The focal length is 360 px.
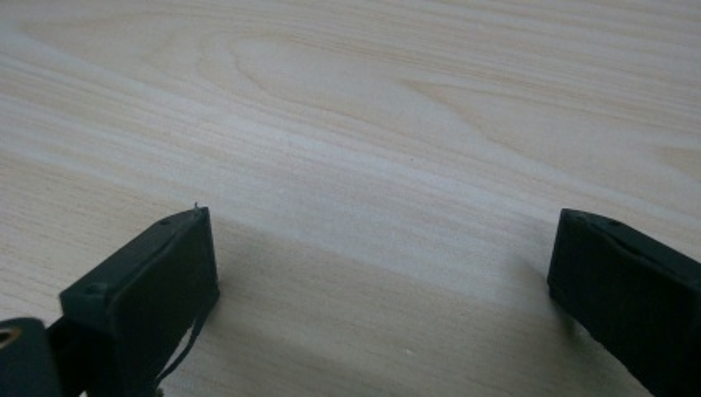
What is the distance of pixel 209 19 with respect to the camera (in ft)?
0.490

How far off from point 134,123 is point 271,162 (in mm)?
52

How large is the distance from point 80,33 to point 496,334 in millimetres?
187

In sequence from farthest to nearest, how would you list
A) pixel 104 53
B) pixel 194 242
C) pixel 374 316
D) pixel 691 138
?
pixel 104 53 > pixel 691 138 > pixel 374 316 > pixel 194 242

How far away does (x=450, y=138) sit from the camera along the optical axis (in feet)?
0.395

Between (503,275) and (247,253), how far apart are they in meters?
0.072

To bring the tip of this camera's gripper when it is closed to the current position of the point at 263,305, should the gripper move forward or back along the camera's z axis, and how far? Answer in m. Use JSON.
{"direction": "back", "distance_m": 0.017}

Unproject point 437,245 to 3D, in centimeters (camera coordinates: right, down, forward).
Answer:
(2.5, 1.4, 10.3)

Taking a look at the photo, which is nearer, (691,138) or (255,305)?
(255,305)

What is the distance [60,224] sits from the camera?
107 millimetres

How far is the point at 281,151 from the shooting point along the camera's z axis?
0.118 meters

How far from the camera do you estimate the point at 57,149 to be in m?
0.119

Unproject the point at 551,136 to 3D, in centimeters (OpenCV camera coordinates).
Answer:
(6.8, -2.1, 12.1)

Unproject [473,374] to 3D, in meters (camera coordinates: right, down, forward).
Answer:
(0.030, 0.043, 0.087)

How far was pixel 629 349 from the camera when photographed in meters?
0.066

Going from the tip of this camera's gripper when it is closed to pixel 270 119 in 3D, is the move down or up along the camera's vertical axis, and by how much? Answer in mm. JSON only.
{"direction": "up", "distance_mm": 34}

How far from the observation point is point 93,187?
112mm

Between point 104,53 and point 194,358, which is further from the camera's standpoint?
point 104,53

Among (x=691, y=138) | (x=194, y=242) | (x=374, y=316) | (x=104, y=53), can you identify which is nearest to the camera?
(x=194, y=242)

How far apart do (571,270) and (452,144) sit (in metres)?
0.055

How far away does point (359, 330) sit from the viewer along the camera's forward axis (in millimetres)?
93

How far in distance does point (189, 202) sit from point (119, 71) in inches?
2.66

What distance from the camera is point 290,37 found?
0.472ft

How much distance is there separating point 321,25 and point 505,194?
98 mm

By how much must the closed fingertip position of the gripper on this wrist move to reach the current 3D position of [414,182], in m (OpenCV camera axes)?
(0.011, -0.011, 0.000)

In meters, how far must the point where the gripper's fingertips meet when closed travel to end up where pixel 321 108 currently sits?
0.045
